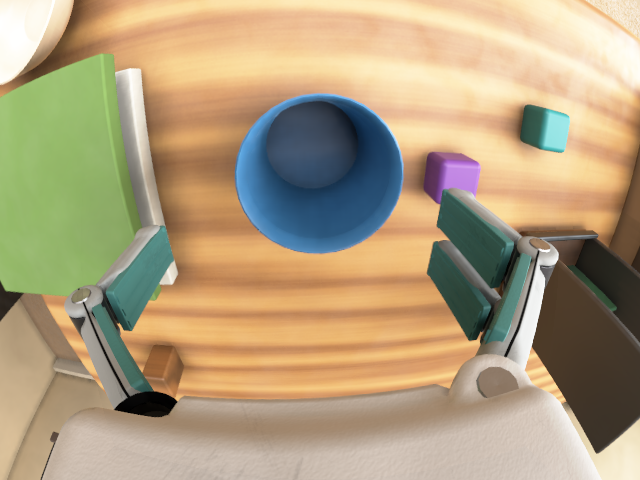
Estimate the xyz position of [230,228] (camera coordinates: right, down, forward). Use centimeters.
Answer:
(-7.3, -0.9, 24.1)

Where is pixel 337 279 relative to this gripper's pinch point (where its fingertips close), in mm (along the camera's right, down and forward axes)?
(23, 37, 143)

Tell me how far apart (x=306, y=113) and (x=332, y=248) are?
102mm

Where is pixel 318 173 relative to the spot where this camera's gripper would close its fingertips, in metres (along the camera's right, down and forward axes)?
(0.006, -0.048, 0.091)

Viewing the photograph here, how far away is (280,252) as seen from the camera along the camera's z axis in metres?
0.256

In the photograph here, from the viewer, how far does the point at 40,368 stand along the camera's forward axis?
48.86 inches

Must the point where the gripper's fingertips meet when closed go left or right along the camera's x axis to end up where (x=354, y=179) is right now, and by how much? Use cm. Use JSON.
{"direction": "right", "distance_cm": 3.1}

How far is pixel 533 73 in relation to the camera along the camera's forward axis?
7.37 inches

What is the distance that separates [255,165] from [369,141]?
7.0cm

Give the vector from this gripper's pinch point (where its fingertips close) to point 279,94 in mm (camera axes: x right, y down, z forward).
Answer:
(-20, -100, 63)

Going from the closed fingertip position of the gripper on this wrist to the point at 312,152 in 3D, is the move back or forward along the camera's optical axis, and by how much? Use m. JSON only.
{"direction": "forward", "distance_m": 0.083}

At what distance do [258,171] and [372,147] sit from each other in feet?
0.229

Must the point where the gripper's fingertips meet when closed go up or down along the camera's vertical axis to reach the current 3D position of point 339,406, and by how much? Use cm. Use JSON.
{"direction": "down", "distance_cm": 2.6}

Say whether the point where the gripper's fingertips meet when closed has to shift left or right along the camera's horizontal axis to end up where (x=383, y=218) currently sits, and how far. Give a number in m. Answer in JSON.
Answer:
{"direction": "right", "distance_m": 0.040}

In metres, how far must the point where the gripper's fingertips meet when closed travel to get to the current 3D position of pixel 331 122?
0.110

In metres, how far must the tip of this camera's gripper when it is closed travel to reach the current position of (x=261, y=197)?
0.049

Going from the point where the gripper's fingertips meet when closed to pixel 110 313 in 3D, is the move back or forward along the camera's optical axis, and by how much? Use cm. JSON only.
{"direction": "back", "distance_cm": 4.7}

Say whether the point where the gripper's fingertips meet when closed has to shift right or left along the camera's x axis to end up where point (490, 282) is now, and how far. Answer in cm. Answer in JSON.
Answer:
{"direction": "right", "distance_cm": 6.4}

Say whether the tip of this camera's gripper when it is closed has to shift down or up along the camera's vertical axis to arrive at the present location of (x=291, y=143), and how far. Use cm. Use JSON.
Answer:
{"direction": "up", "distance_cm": 6.8}

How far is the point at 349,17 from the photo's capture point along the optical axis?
0.169 metres
